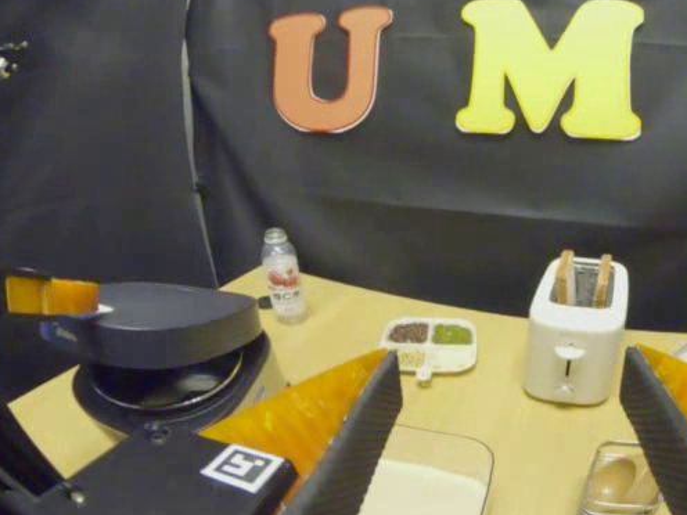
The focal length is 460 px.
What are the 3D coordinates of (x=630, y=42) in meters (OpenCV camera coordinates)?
(0.489, -0.435, 0.579)

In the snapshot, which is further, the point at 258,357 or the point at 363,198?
the point at 363,198

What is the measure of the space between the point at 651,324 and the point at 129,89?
132.9cm

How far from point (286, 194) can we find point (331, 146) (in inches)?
7.36

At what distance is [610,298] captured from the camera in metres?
0.519

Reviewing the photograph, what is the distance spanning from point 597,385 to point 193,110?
119.5 centimetres

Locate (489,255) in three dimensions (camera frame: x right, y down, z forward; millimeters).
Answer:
(292, -2, 863)

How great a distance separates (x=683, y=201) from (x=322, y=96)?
31.41 inches

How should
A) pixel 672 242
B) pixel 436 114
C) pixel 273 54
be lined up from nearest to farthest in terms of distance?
pixel 672 242 < pixel 436 114 < pixel 273 54

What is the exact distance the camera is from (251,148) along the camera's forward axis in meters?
1.084

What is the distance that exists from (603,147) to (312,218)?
0.674 m

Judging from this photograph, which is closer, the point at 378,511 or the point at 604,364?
the point at 378,511

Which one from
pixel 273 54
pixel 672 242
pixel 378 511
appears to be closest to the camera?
pixel 378 511

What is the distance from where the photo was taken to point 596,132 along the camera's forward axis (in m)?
0.675

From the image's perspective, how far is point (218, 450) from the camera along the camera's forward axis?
9.1 cm

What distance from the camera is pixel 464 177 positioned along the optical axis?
0.843m

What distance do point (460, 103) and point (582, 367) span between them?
1.973 ft

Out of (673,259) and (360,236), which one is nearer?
(673,259)

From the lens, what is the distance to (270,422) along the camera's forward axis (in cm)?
11.3

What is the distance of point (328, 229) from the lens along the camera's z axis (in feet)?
3.463

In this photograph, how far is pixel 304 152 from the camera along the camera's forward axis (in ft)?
3.348

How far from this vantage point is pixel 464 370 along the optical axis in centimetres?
65.1

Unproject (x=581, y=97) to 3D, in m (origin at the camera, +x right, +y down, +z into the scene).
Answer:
(0.418, -0.327, 0.669)
